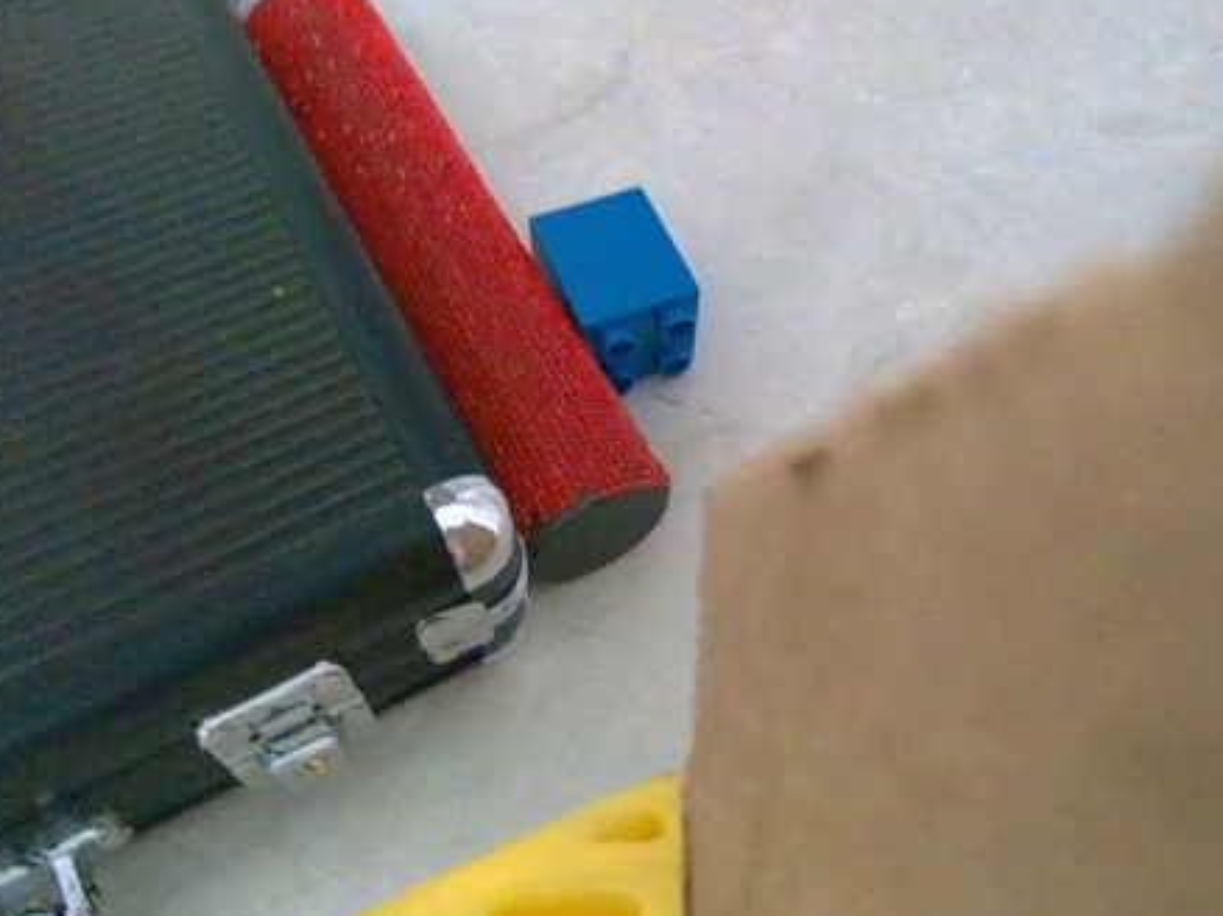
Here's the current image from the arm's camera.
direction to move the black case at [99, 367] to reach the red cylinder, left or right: right
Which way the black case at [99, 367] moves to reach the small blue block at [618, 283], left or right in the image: right.
